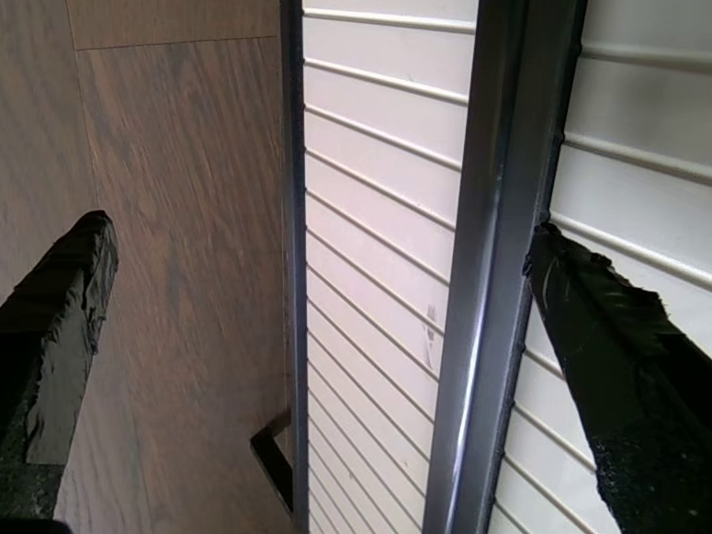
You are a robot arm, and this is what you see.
Please tell me the depth of the dark bar handle @ 272,468 as seen from the camera. [centimeters] Digits only.
Answer:
48.6
Please tell me the depth of point 422,206 as seen from the camera. [centimeters] Digits only.
Answer:
20.4
Please tell me the depth of point 96,82 as seen from the camera. [centimeters] Digits only.
Answer:
32.9
Please tell me the depth of point 572,437 as seen from the camera. [centimeters] Digits only.
Answer:
16.3
Please tell me the depth of point 461,422 as seen from the camera. [centimeters] Digits only.
Answer:
19.5
